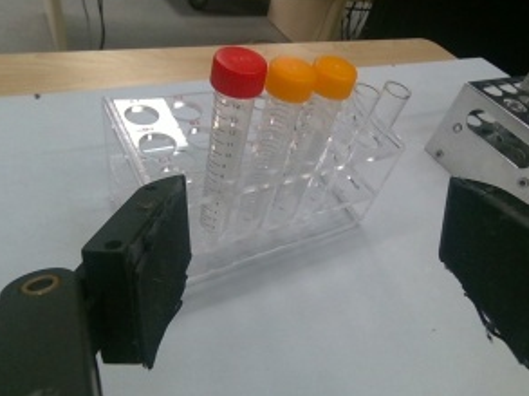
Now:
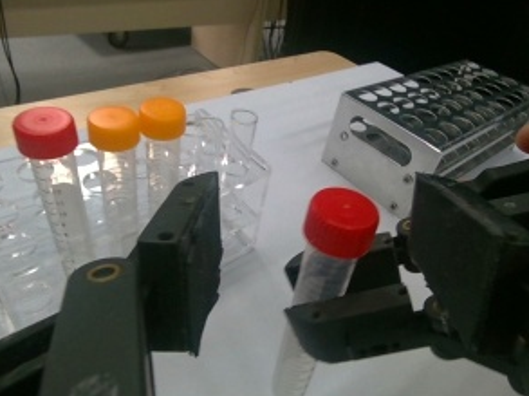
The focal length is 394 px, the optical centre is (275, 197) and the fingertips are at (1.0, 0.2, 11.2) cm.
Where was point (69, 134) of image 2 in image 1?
[260, 77]
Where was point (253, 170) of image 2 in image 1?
[386, 146]
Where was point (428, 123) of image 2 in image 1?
out of view
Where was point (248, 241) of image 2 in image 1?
[356, 217]
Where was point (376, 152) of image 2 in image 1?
[491, 150]
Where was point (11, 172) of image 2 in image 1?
[166, 109]
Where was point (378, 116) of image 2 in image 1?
[503, 112]
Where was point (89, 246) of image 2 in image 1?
[234, 193]
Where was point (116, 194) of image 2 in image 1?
[264, 147]
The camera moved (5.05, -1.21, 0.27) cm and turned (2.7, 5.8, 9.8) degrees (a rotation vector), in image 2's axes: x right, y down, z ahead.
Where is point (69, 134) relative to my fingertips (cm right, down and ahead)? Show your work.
Same point in image 1: (260, 77)
Lens distortion: small
Without the rotation = (260, 77) rotated by (-2.7, -5.8, -9.8) degrees = (202, 103)
Parallax in x = 202 − 69 = 133 px
Pixels from centre = 202 − 275 = -73 px
Depth = (focal length × move right − pixels from centre × move ahead) / parallax = (394 × 5.05 − (-73) × 0.27) / 133 = (1989.7 − (-19.71)) / 133 = 2009.41 / 133 = 15.1 cm
Right of the camera = (x − centre x) × depth / focal length = (69 − 275) × 15.1 / 394 = -7.9 cm
Down from the camera = (y − centre y) × depth / focal length = (134 − 197) × 15.1 / 394 = -2.4 cm
From the fingertips = (right, down, depth) − fingertips = (-7.9, -2.4, 15.1) − (1.0, 0.2, 11.2) = (-8.9, -2.6, 3.9) cm
Between the fingers? no
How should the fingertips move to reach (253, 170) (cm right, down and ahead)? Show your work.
Same point in image 1: (386, 146)
Lens distortion: small
Without the rotation = (386, 146) rotated by (-2.7, -5.8, -9.8) degrees = (335, 151)
Parallax in x = 335 − 253 = 82 px
Pixels from centre = 335 − 275 = 60 px
Depth = (focal length × move right − pixels from centre × move ahead) / parallax = (394 × 5.05 − 60 × 0.27) / 82 = (1989.7 − 16.2) / 82 = 1973.5 / 82 = 24.1 cm
Right of the camera = (x − centre x) × depth / focal length = (253 − 275) × 24.1 / 394 = -1.3 cm
Down from the camera = (y − centre y) × depth / focal length = (170 − 197) × 24.1 / 394 = -1.7 cm
From the fingertips = (right, down, depth) − fingertips = (-1.3, -1.7, 24.1) − (1.0, 0.2, 11.2) = (-2.3, -1.9, 12.9) cm
Between the fingers? no
